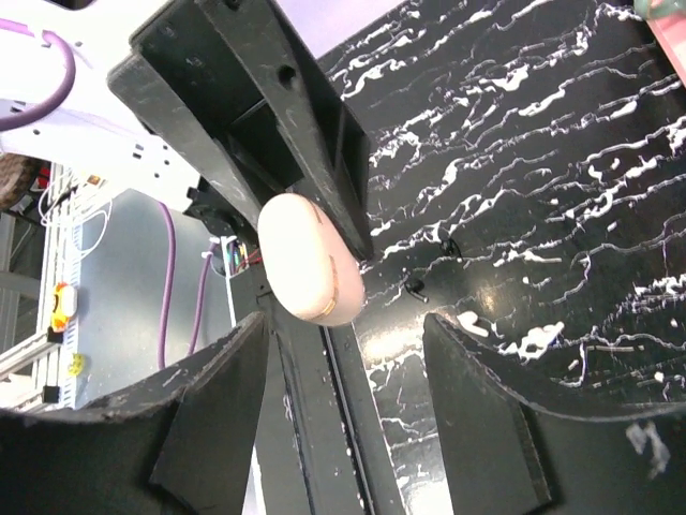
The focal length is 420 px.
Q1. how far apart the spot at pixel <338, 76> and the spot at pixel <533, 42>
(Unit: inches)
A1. 11.0 in.

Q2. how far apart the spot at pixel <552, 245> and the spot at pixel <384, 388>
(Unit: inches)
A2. 9.1 in.

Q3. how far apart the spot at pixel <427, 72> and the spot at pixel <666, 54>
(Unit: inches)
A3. 10.5 in.

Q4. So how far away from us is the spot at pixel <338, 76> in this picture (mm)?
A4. 649 mm.

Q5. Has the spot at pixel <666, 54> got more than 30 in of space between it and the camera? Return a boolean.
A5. False

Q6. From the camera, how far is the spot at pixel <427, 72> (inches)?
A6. 22.5 in.

